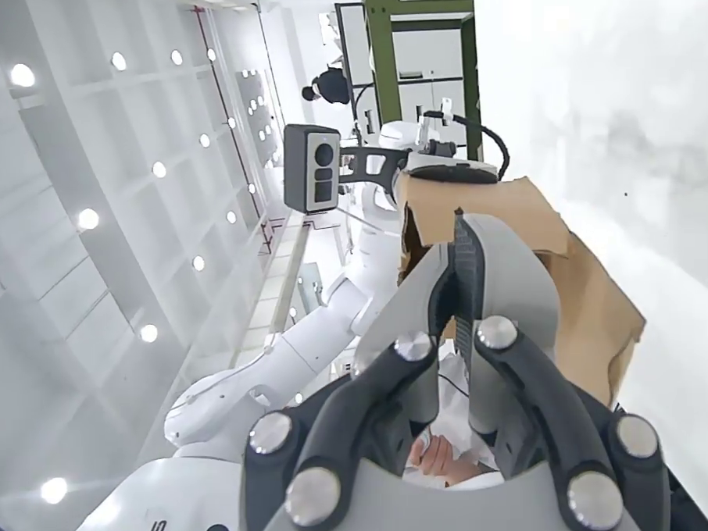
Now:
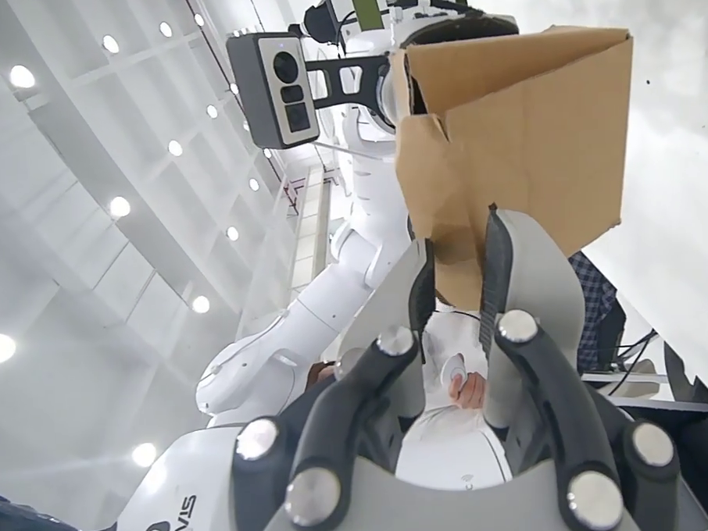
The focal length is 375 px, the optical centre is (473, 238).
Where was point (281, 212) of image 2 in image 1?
[254, 248]
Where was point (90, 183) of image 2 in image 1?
[63, 191]
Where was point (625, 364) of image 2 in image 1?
hidden
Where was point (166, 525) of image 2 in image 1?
out of view
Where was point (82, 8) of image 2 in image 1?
[99, 23]
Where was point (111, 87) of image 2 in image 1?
[109, 101]
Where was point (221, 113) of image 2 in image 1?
[213, 143]
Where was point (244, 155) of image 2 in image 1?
[227, 186]
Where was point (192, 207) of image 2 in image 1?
[163, 230]
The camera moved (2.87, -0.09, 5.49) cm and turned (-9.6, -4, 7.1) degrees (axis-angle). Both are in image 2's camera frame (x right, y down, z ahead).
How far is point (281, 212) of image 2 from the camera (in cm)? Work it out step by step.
Same point in image 1: (254, 248)
Lens distortion: small
Corrected for the turn = (254, 248) rotated by (9.6, 4, -7.1) degrees = (286, 210)
Parallax in x = 286 - 281 = 5 px, too small to triangulate
Depth ≈ 654.1 cm
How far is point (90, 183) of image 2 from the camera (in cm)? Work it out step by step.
Same point in image 1: (63, 191)
Lens distortion: too large to triangulate
Depth ≈ 382.8 cm
